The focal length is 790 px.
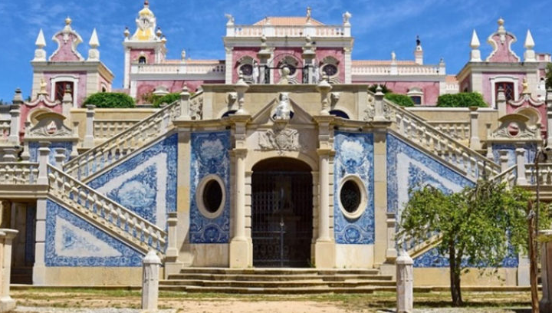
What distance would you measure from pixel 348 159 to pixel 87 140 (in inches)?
394

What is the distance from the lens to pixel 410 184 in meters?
23.1

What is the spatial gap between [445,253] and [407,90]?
3580 cm

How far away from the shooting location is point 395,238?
21525 mm

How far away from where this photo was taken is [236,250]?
21744 millimetres

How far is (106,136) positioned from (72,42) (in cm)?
2458

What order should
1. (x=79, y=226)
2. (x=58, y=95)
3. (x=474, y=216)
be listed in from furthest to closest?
(x=58, y=95), (x=79, y=226), (x=474, y=216)

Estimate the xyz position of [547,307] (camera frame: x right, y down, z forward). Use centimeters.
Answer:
(501, 278, 1465)

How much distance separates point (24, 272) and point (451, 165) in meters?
13.6

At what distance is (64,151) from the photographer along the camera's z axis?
2717 centimetres

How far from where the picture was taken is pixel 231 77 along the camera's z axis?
172 feet

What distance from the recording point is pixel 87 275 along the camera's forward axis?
21.6 meters

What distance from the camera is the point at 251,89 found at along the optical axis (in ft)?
75.9

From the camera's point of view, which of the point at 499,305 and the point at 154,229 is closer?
the point at 499,305

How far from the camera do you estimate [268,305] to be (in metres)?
16.9

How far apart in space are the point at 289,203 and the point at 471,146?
278 inches

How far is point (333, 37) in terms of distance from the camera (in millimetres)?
52599

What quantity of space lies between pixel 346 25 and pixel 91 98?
62.6 ft

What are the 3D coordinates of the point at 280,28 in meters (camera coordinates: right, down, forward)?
(0.33, -8.59, 52.89)

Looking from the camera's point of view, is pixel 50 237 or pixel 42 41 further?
pixel 42 41

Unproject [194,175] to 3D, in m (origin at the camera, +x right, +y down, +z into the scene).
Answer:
(-2.37, 0.55, 22.98)

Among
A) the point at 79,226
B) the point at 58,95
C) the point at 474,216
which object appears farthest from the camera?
the point at 58,95

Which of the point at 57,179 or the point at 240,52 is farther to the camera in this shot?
the point at 240,52
